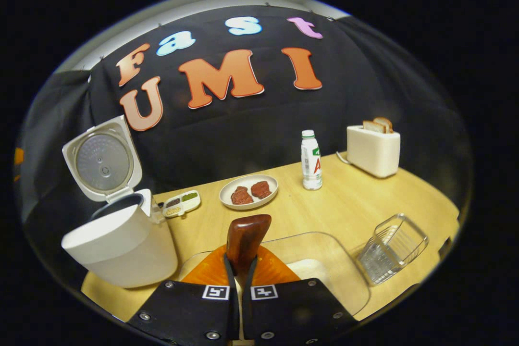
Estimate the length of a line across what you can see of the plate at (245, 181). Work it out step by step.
Actual size ≈ 20.3 cm
Edges: (220, 199), (278, 185)
Size in pixels = √((278 − 220)² + (199 − 185)²) = 60 px
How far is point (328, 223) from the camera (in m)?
0.290
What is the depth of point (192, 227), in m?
0.415
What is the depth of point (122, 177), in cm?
35.6
